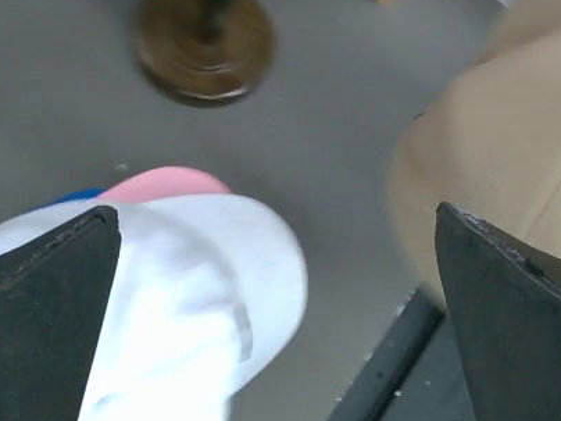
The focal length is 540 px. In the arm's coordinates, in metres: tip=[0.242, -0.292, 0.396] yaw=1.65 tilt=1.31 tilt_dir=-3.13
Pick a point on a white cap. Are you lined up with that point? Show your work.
White cap: at (181, 300)
Spot straight below the gripper: (206, 304)
Offset right in the image ≈ -0.015 m
Offset up in the image ≈ 0.000 m
Image right, in the arm's axes = (cos(yaw), sin(yaw)) = (cos(1.65), sin(1.65)) = (-0.079, 0.997)
Image up, in the arm's axes = (-sin(yaw), cos(yaw)) = (-0.997, -0.079)
Move = offset right × image right + offset up × image up = -0.015 × (-0.079, 0.997) + 0.000 × (-0.997, -0.079) = (0.001, -0.015) m
New position = tip + move = (0.242, -0.292) + (0.001, -0.015) = (0.243, -0.307) m
Length of the move = √(0.001² + (-0.015)²) = 0.015 m
Lined up (within 0.02 m)? 0.015 < 0.02, so yes
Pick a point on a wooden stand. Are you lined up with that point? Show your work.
Wooden stand: at (206, 43)
Spot straight below the gripper: (206, 304)
Offset right in the image ≈ 0.003 m
Offset up in the image ≈ 0.292 m
Image right, in the arm's axes = (cos(yaw), sin(yaw)) = (cos(1.65), sin(1.65)) = (-0.079, 0.997)
Image up, in the arm's axes = (-sin(yaw), cos(yaw)) = (-0.997, -0.079)
Move = offset right × image right + offset up × image up = 0.003 × (-0.079, 0.997) + 0.292 × (-0.997, -0.079) = (-0.291, -0.020) m
New position = tip + move = (0.242, -0.292) + (-0.291, -0.020) = (-0.049, -0.312) m
Length of the move = √((-0.291)² + (-0.020)²) = 0.292 m
Lined up (within 0.02 m)? 0.292 ≥ 0.02, so no
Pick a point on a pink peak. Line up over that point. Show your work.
Pink peak: at (160, 188)
Spot straight below the gripper: (206, 304)
Offset right in the image ≈ -0.030 m
Offset up in the image ≈ 0.100 m
Image right, in the arm's axes = (cos(yaw), sin(yaw)) = (cos(1.65), sin(1.65)) = (-0.079, 0.997)
Image up, in the arm's axes = (-sin(yaw), cos(yaw)) = (-0.997, -0.079)
Move = offset right × image right + offset up × image up = -0.030 × (-0.079, 0.997) + 0.100 × (-0.997, -0.079) = (-0.097, -0.038) m
New position = tip + move = (0.242, -0.292) + (-0.097, -0.038) = (0.145, -0.330) m
Length of the move = √((-0.097)² + (-0.038)²) = 0.104 m
Lined up before the move (within 0.02 m)? 0.104 ≥ 0.02, so no
